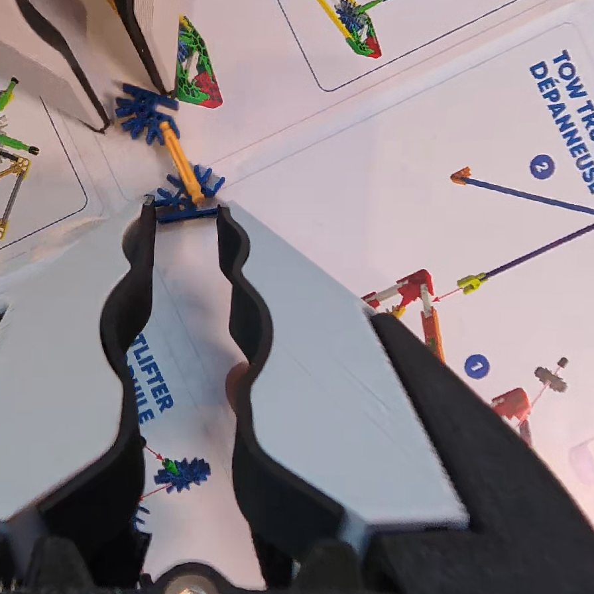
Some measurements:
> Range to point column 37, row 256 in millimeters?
143
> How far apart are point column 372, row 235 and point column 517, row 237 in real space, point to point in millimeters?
40
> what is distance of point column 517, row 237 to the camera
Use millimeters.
165
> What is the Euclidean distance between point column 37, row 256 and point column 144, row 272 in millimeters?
45
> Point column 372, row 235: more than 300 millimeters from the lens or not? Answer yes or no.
no
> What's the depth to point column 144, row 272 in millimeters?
122
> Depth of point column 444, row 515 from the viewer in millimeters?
71
